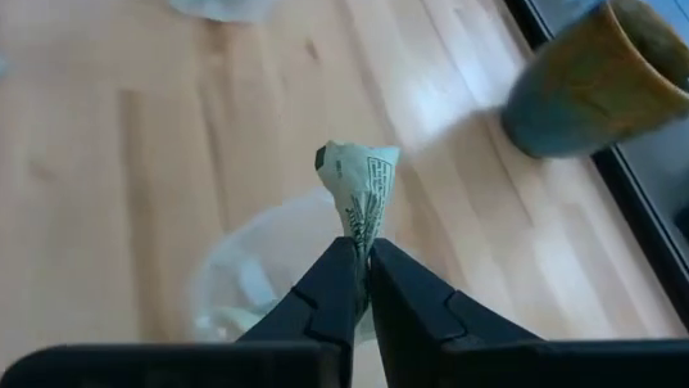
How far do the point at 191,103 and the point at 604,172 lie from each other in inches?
14.33

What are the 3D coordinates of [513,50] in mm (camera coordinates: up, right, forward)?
(146, 172, 428)

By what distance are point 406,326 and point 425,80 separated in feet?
0.958

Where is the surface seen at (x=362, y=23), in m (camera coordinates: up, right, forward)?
(0.136, 0.014, 0.334)

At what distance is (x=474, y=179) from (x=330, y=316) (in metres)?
0.262

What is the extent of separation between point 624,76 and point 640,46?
8.0cm

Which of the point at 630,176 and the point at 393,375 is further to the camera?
the point at 630,176

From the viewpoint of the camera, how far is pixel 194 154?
8.51 inches

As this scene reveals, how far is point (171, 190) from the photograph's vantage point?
0.202 meters

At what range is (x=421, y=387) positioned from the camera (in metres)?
0.068

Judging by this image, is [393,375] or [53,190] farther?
[53,190]

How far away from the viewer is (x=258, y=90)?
255 millimetres

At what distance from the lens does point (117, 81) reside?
21.5 cm

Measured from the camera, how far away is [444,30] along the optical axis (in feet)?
1.268

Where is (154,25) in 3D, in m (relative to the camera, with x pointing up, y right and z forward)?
(0.100, -0.112, 0.241)

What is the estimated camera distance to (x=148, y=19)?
0.241 meters

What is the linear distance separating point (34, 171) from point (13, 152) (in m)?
0.012

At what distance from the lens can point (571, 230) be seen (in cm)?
33.3

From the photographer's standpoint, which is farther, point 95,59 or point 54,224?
point 95,59

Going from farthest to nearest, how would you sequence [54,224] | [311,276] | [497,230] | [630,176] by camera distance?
[630,176], [497,230], [54,224], [311,276]

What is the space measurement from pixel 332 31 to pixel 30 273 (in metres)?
0.245

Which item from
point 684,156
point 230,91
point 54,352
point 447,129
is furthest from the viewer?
point 684,156

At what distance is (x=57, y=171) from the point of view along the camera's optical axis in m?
0.182
